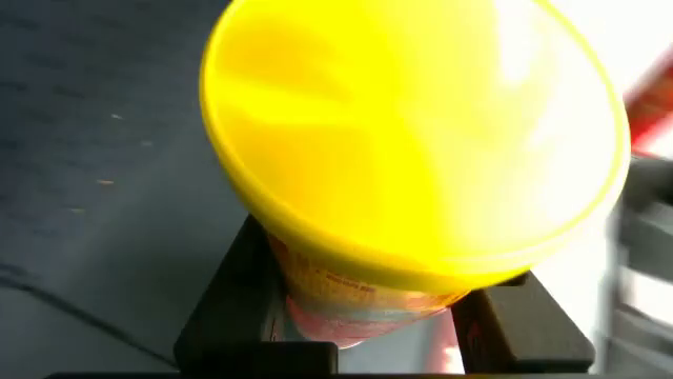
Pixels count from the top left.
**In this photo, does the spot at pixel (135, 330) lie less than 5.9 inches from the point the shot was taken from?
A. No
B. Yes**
A.

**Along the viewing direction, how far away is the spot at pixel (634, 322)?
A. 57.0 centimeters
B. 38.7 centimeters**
B.

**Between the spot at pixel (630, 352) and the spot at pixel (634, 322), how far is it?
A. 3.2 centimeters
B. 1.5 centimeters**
A.

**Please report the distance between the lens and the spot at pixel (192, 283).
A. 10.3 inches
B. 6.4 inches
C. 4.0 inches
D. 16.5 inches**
A.

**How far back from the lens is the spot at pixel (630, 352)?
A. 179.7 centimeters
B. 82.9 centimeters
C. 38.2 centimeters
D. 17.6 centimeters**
C.

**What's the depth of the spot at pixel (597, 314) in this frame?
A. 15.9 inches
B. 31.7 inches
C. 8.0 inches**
A.

